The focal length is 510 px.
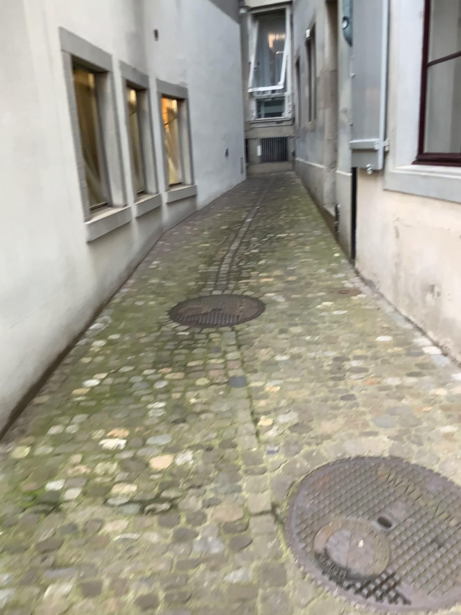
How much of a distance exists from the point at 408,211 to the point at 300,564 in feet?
7.82

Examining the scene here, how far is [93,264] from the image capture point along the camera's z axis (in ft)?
12.8

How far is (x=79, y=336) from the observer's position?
11.7 ft

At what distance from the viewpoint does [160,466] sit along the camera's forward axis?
2266mm

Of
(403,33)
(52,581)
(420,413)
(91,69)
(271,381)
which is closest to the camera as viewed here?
(52,581)

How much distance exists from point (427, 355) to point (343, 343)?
1.63 ft

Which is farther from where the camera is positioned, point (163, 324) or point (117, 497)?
point (163, 324)

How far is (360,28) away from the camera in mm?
4070

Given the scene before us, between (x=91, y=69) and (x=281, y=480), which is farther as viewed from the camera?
(x=91, y=69)

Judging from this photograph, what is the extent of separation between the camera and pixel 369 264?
13.8 ft

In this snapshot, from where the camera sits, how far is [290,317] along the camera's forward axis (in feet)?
12.1

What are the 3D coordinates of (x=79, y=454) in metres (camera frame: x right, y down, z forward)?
(-0.70, 0.72, 2.39)

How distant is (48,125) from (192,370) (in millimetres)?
1717

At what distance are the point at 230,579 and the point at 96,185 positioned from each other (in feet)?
10.3

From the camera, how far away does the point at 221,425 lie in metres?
2.51

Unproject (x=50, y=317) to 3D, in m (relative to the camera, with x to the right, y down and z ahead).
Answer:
(-1.09, 0.10, 3.10)

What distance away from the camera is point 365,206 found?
4203mm

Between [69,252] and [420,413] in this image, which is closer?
[420,413]

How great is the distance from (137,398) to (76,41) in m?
2.53

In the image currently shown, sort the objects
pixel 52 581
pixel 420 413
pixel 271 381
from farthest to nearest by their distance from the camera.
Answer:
pixel 271 381 → pixel 420 413 → pixel 52 581

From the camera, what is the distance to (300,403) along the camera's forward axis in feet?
8.64

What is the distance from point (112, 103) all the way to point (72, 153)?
4.24ft

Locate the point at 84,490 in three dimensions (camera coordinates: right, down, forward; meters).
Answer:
(-0.62, 0.80, 2.16)
